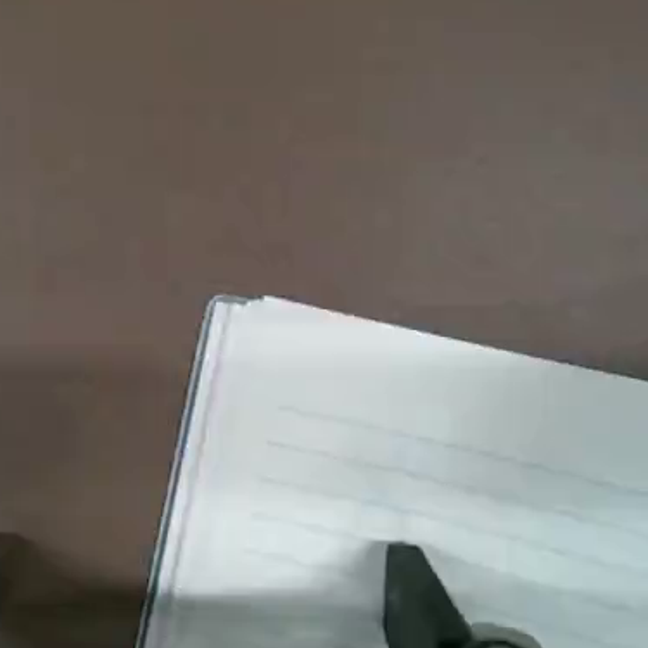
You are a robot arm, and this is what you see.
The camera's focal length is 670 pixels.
Q1. Need to align with the notebook: what's my horizontal and vertical correction? Round it.
A1. 8 cm to the right, 2 cm up.

Q2. Quick one: depth of the notebook? Round it.
A2. 14 cm.

